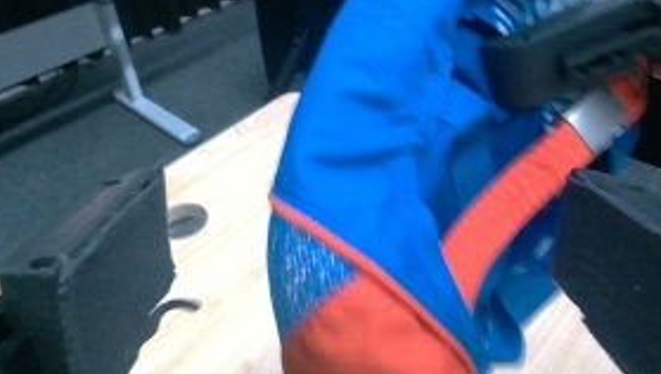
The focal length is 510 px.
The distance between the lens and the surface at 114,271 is 8 centimetres.
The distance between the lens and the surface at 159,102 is 185 centimetres.
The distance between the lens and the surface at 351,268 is 10 centimetres.
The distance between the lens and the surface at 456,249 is 14 centimetres.
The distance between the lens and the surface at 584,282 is 9 centimetres.
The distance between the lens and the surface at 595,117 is 15 centimetres.
